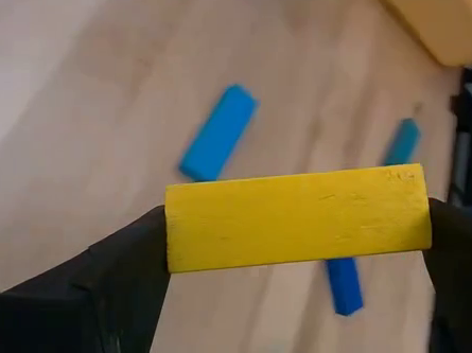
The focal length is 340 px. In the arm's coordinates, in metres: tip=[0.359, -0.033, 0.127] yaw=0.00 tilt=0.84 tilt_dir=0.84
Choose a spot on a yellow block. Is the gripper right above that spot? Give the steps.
Yellow block: pixel (298, 218)
Where the gripper would land: (284, 225)
Offset right in the picture ≈ -0.008 m, after correcting for the viewing angle (in raw pixels, the point is right of the landing spot)
Offset up in the picture ≈ 0.001 m
Picture right, in the arm's axes = (cos(yaw), sin(yaw)) = (cos(0.00), sin(0.00)) = (1.000, 0.000)
Picture up, in the arm's axes = (-sin(yaw), cos(yaw)) = (0.000, 1.000)
Move = offset right × picture right + offset up × picture up = -0.008 × (1.000, 0.000) + 0.001 × (0.000, 1.000) = (-0.008, 0.001) m
Target = tip + move = (0.359, -0.033) + (-0.008, 0.001) = (0.351, -0.032) m
Length of the move = √((-0.008)² + 0.001²) = 0.008 m
Lined up (within 0.02 m)? 0.008 < 0.02, so yes
